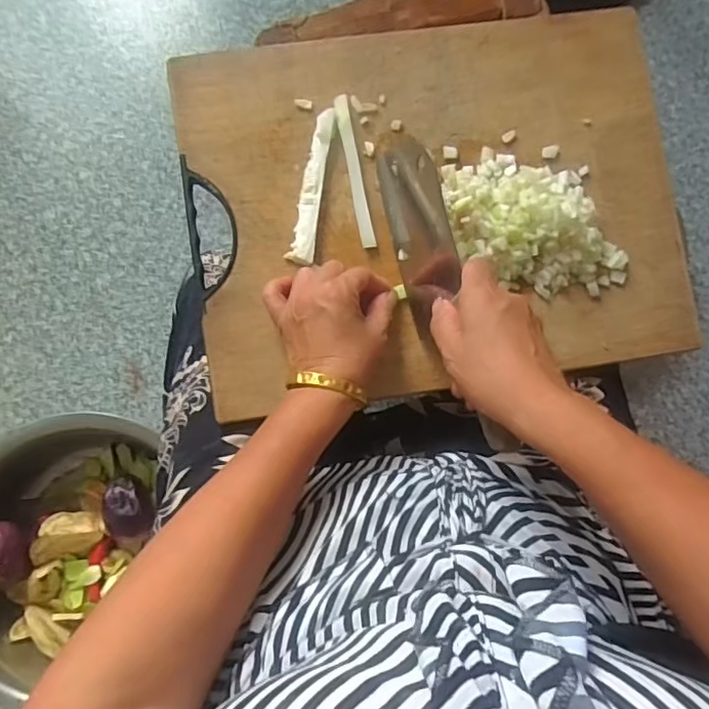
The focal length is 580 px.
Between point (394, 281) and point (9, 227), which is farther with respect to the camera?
point (9, 227)

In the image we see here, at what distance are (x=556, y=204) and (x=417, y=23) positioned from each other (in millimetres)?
217

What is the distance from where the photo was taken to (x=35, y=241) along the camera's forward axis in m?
0.848

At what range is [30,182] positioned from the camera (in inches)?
33.75

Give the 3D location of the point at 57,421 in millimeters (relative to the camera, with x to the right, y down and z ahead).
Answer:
(-368, 83, 722)

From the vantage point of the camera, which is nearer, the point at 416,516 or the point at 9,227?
the point at 416,516

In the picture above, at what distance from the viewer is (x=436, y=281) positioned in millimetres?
454

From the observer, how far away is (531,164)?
19.03 inches

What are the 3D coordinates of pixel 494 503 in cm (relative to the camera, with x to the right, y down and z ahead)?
(8.9, 9.5, 37.3)

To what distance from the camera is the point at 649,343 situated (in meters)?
0.476

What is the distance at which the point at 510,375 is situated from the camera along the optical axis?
326mm

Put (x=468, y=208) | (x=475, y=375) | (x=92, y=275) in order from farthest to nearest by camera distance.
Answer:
1. (x=92, y=275)
2. (x=468, y=208)
3. (x=475, y=375)

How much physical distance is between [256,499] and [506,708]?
0.179 metres

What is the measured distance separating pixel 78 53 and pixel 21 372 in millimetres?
489

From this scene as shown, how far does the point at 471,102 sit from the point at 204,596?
0.421 metres

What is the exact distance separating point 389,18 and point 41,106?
2.042 ft

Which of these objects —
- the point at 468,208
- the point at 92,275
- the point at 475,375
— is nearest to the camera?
the point at 475,375

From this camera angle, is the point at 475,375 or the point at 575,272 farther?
the point at 575,272

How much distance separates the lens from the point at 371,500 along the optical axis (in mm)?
371

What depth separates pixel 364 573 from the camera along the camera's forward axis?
311mm

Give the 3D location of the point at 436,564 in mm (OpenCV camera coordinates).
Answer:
(44, 111, 310)

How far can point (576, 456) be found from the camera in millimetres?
299

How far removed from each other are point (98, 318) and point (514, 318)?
67.1cm
